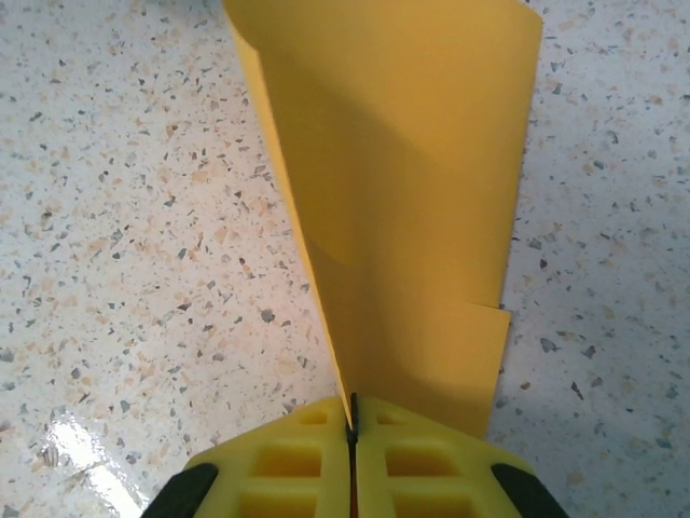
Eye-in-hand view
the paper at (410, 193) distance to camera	11.9 cm
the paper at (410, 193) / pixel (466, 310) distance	3.6 cm
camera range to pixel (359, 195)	12.0 cm
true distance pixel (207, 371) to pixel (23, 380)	4.9 cm
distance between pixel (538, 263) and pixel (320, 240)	5.8 cm
